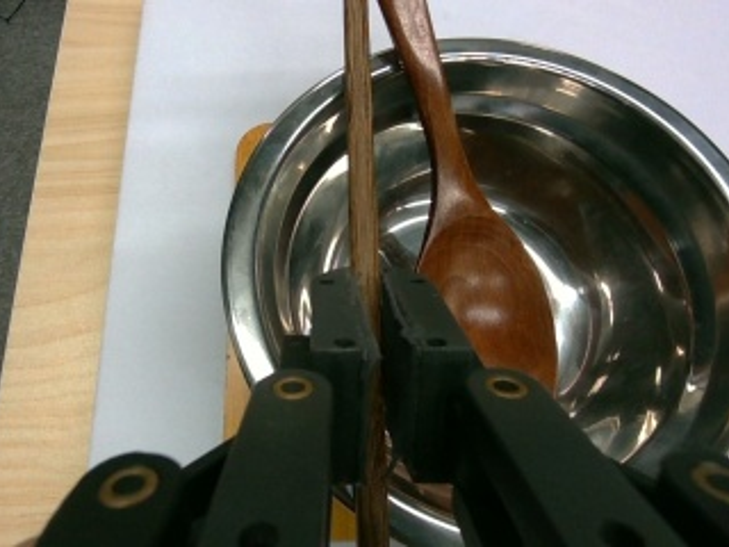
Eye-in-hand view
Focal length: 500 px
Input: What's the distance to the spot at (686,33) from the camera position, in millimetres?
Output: ~229 millimetres
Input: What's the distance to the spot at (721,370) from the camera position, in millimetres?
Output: ~124 millimetres
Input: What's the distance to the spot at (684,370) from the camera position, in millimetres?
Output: ~131 millimetres
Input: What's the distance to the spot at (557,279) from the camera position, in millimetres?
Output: ~162 millimetres
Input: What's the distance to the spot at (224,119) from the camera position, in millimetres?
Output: ~189 millimetres
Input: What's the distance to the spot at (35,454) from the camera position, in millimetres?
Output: ~155 millimetres
